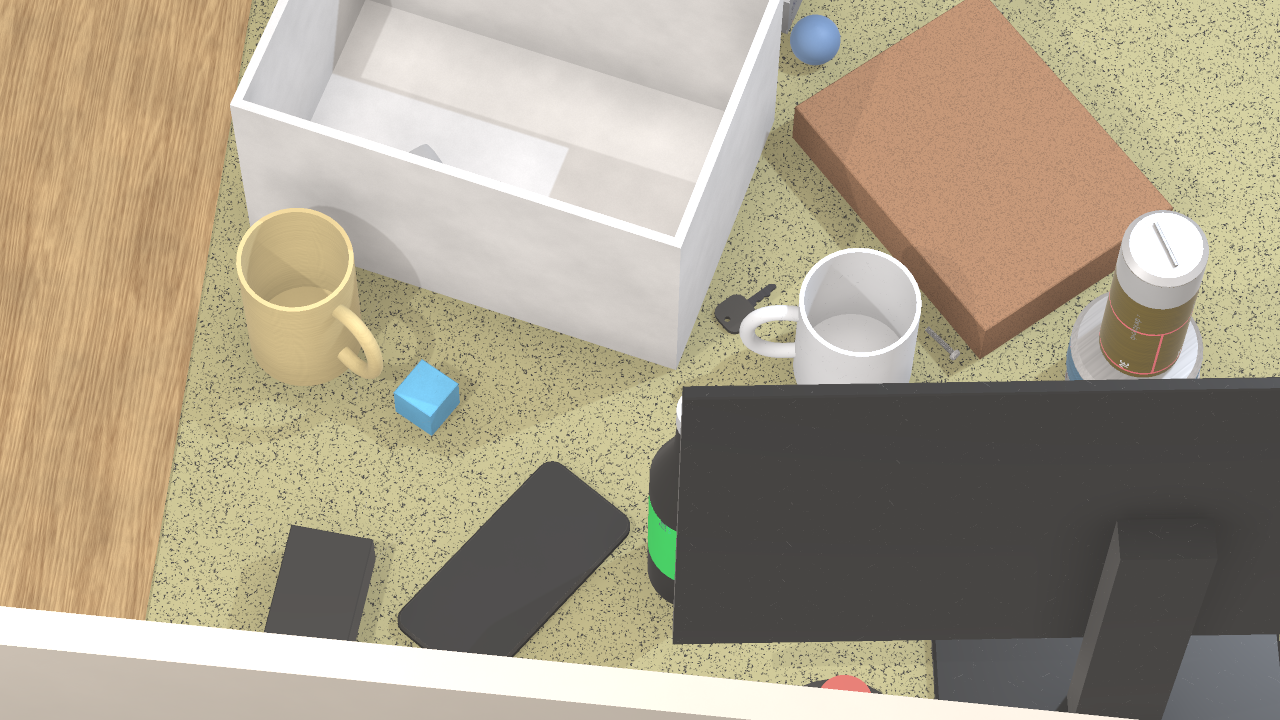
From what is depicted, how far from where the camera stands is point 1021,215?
259.6 centimetres

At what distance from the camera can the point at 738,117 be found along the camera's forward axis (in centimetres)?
250.4

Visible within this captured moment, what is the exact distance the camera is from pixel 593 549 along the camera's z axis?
2.525m

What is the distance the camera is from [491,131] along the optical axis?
2.666 metres

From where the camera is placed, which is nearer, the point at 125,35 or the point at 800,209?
the point at 800,209

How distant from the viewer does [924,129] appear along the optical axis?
8.609ft

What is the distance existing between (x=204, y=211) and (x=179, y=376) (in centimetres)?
16.1

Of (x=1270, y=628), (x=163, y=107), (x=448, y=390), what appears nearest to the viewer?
(x=1270, y=628)

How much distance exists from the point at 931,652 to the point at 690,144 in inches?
15.60

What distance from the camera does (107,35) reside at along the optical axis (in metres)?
3.530

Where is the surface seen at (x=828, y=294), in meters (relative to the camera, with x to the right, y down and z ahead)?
(0.123, -0.043, 2.571)

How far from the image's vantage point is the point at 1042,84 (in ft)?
8.662

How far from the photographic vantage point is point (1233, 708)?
2478 millimetres

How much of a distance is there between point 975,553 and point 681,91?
1.690 ft

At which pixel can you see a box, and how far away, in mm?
(977, 172), 2610 mm

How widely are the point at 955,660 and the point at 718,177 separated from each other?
0.339m

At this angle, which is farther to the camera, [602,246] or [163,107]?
[163,107]

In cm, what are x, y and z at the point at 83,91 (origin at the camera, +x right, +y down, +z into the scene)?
(-49.3, -23.8, 350.4)
